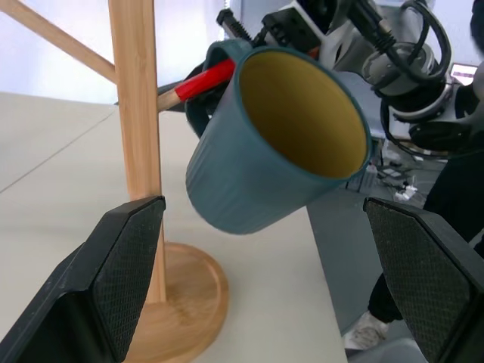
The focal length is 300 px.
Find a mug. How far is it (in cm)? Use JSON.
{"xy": [262, 158], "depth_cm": 12.6}
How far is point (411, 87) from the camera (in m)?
0.289
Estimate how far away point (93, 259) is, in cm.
6.2
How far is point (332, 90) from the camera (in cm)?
16.9
